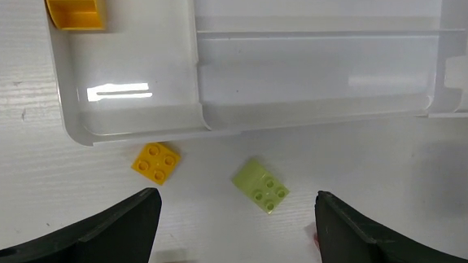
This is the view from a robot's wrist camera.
Query: If this photo were flipped horizontally, which side would the small translucent yellow-orange studded brick at column 157, row 161 be on, right or left?
Result: right
Query: If the light green lego brick at column 255, row 180 is dragged toward the small translucent yellow-orange studded brick at column 157, row 161, which side of the light green lego brick at column 255, row 180 trails, left or right?
Result: right
